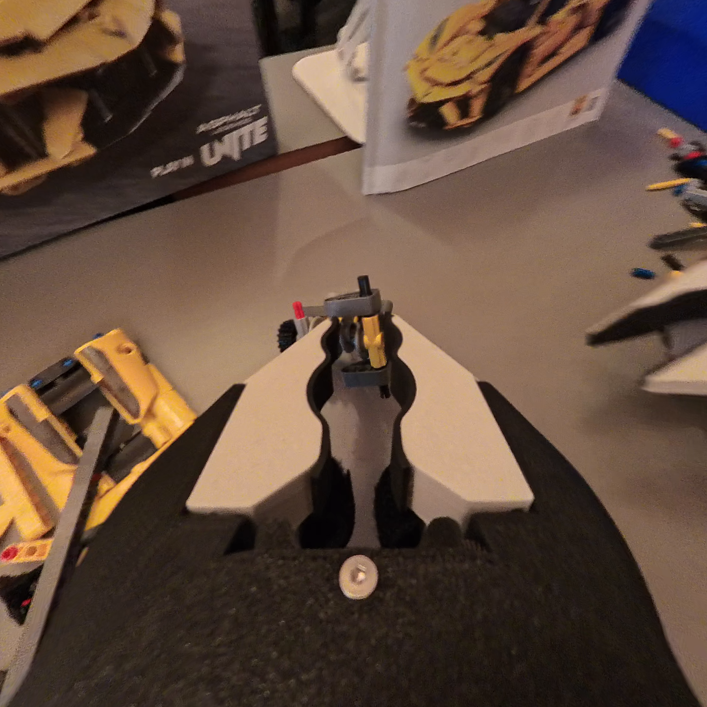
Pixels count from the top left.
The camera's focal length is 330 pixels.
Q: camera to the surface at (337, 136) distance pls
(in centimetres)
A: The surface at (337, 136) is at a depth of 30.6 centimetres.
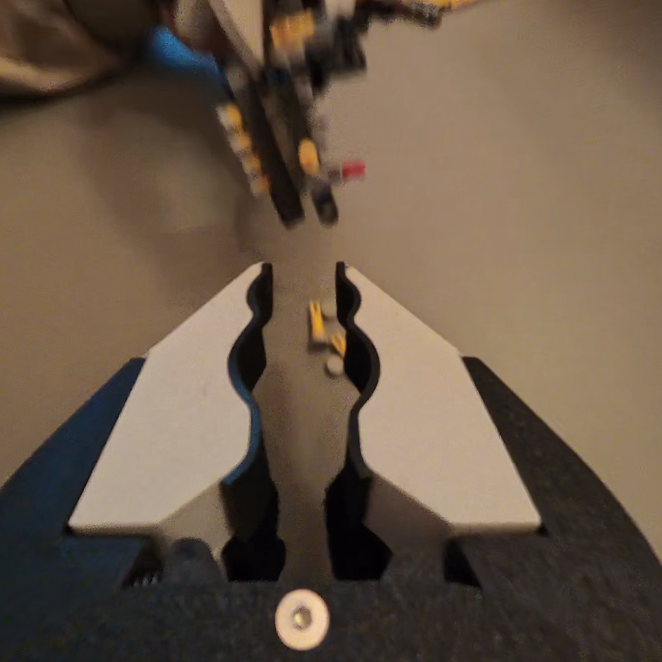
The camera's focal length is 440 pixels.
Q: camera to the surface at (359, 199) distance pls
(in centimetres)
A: The surface at (359, 199) is at a depth of 23.2 centimetres.
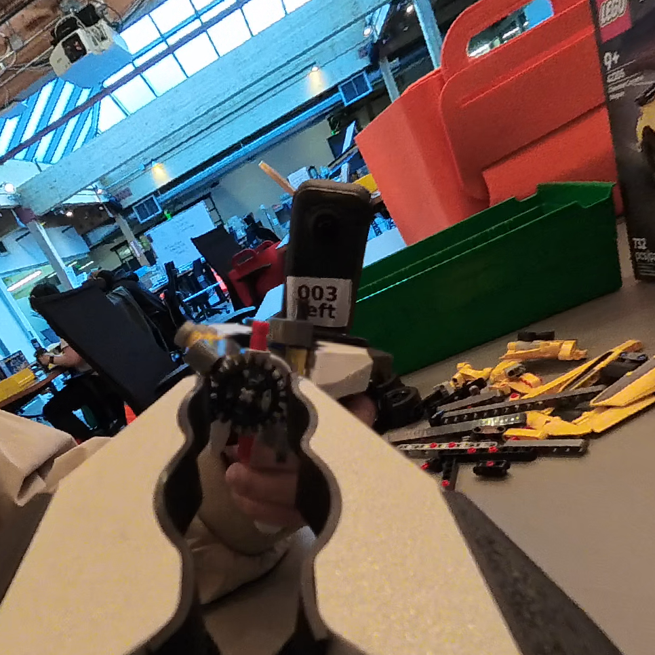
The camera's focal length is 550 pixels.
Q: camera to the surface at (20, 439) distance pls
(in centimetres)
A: The surface at (20, 439) is at a depth of 42.6 centimetres.
